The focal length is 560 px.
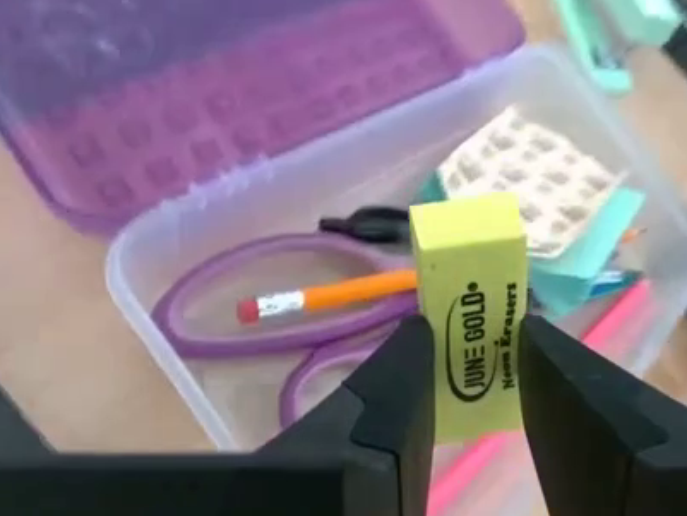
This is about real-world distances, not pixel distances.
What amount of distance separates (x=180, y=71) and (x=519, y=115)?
0.144 m

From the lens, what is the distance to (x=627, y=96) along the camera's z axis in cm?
30.7

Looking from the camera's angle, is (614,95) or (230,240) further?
(614,95)

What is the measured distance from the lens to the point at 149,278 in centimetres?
16.6

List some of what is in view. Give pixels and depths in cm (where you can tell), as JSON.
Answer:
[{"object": "pink pen", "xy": [627, 312], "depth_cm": 22.2}, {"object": "clear supply box", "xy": [156, 302]}, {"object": "orange pencil", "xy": [346, 290], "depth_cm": 18.8}, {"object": "pastel eraser block", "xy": [470, 309], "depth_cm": 9.8}, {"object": "yellow eraser", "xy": [471, 275], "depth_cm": 9.5}]

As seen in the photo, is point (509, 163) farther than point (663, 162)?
No

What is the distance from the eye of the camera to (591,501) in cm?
6.6

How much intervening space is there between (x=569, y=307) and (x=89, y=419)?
17.1 cm

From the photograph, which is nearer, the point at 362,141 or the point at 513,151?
the point at 362,141

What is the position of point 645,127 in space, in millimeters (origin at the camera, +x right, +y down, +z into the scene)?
(177, -77, 302)

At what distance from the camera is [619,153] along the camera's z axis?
241 mm

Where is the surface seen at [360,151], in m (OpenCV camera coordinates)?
(0.007, -0.039, 0.202)

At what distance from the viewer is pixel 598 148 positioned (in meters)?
0.245

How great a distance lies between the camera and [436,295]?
96mm

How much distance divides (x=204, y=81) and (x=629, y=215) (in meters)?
0.183

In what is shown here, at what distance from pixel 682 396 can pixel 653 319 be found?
0.861 ft

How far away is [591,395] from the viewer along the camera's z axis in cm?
6.8

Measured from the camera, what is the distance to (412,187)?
0.223 metres
